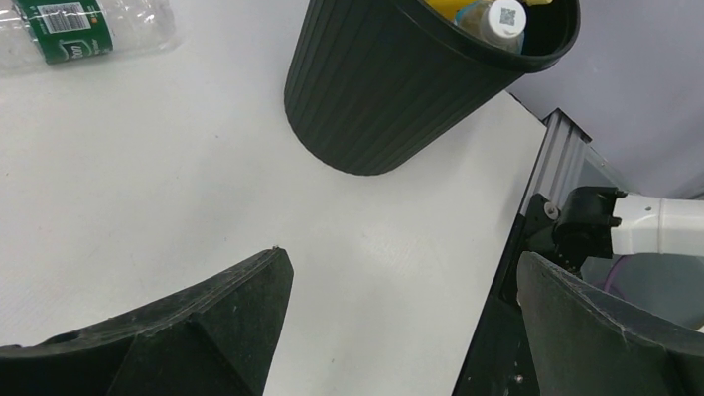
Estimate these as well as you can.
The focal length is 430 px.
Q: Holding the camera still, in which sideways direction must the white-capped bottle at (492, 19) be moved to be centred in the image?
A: left
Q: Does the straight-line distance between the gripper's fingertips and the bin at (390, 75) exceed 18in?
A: no
